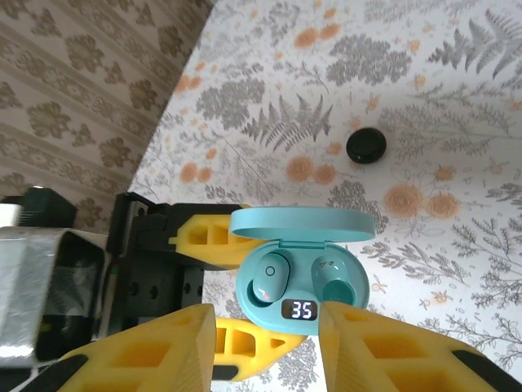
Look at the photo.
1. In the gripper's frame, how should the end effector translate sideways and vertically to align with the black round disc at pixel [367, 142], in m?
0.131 m right, then 0.036 m down
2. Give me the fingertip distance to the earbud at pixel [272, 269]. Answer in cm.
4.7 cm
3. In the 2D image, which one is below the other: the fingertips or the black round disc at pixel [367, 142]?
the fingertips
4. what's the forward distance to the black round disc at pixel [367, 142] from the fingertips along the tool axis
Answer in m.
0.316 m
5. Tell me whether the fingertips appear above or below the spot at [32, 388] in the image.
above
